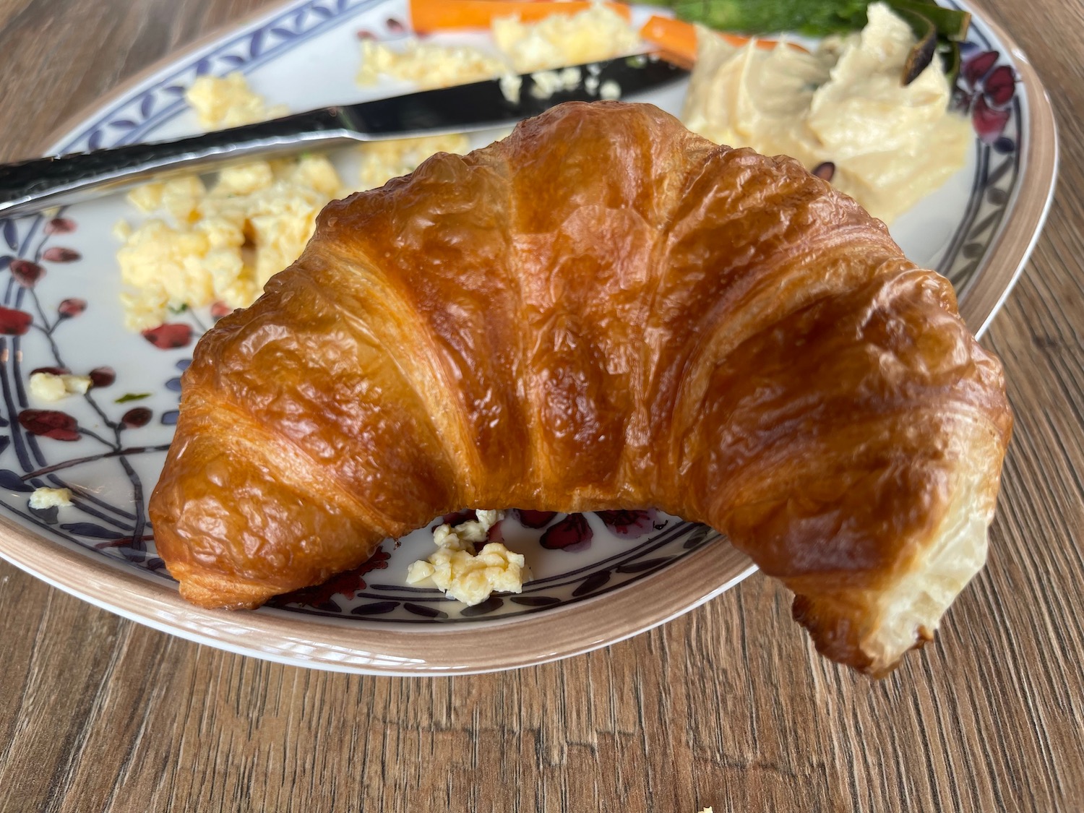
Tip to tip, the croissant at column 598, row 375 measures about 5 inches.
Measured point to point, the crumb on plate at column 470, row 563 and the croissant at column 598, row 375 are 2 inches apart.
